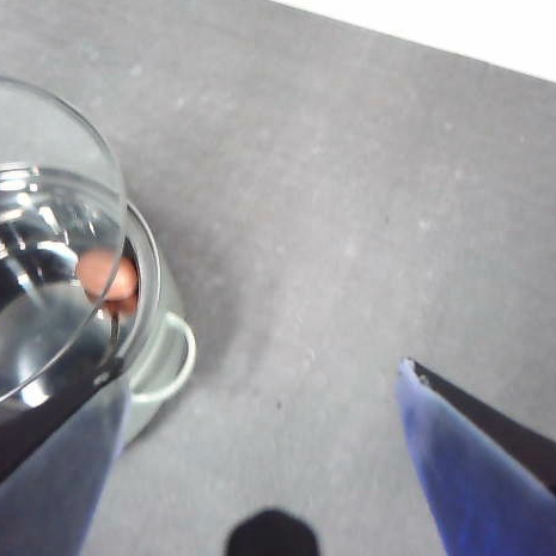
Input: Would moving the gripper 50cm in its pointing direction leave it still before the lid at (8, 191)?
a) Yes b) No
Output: b
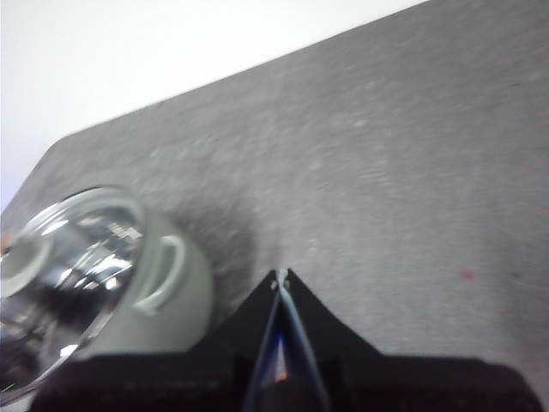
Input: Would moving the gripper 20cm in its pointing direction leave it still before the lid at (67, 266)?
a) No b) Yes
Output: b
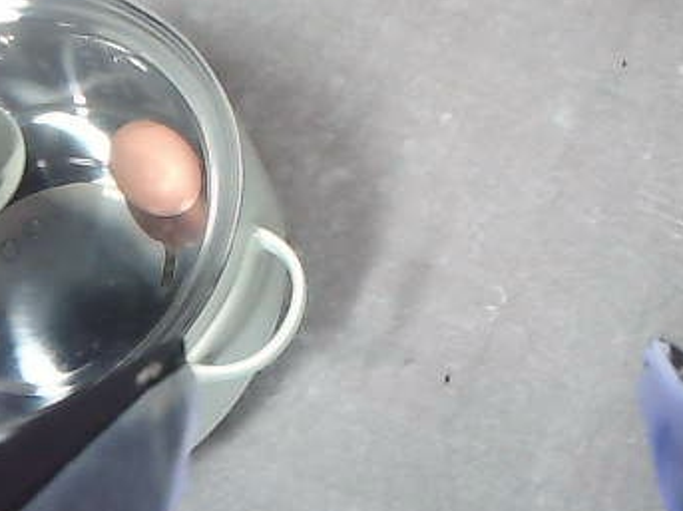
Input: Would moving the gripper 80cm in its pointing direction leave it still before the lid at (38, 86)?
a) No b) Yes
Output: a
